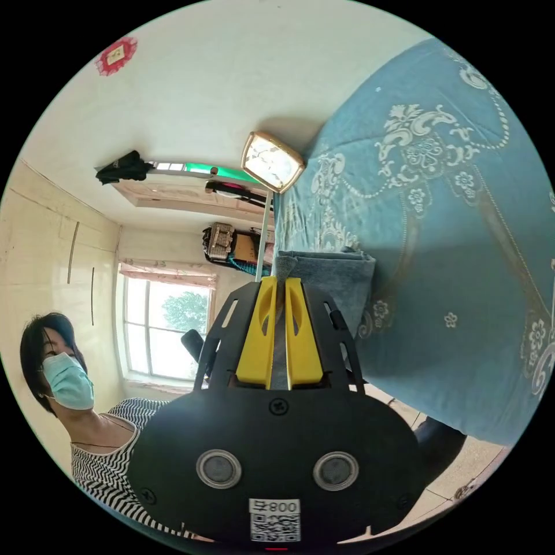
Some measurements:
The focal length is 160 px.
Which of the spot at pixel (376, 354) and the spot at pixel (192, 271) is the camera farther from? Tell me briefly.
I think the spot at pixel (192, 271).
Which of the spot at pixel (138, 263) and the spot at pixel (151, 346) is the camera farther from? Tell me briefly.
I think the spot at pixel (151, 346).
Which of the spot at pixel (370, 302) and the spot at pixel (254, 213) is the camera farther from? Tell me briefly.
I think the spot at pixel (254, 213).
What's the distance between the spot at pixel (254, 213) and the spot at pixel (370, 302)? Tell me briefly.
Looks like 2.41 meters.
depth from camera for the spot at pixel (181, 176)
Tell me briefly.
It's about 1.17 meters away.
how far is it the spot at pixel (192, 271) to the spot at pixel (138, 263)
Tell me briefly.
My estimate is 1.37 meters.
